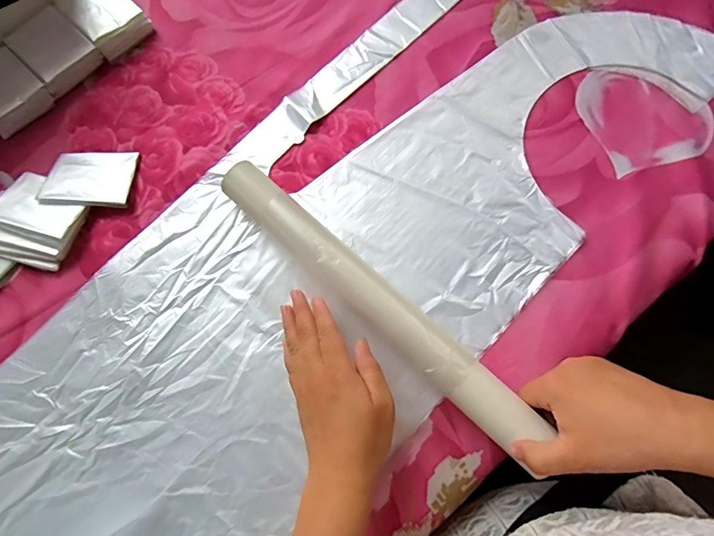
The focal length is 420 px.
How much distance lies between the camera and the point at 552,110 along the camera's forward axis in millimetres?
432

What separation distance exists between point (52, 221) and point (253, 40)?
278 millimetres

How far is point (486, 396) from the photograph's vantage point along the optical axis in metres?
0.335

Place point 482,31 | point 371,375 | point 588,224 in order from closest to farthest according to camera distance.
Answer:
point 371,375 < point 588,224 < point 482,31

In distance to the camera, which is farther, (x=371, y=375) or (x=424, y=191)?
(x=424, y=191)

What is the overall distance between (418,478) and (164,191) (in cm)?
35.6

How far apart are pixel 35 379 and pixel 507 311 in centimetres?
43.3

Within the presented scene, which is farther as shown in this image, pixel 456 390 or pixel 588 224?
pixel 588 224

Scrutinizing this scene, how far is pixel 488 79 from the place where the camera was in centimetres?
44.1

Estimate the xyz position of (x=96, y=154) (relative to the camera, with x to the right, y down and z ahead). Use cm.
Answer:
(-26.4, -11.4, 42.0)

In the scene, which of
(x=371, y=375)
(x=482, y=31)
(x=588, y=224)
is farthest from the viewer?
(x=482, y=31)

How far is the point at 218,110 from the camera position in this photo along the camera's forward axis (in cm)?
44.0

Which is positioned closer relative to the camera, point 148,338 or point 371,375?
point 371,375

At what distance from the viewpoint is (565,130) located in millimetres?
428

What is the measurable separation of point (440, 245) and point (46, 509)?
0.413 meters

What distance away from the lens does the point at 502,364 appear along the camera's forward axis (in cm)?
37.5

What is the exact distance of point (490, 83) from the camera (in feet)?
1.443

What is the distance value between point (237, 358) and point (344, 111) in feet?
0.878

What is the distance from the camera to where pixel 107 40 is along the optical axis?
0.443m

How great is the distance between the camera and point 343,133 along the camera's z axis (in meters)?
0.432

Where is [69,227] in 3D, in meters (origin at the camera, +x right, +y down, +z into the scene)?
(-0.271, -0.038, 0.390)

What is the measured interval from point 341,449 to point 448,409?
0.113m

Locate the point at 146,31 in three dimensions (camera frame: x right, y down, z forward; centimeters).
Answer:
(-23.4, -26.2, 46.4)
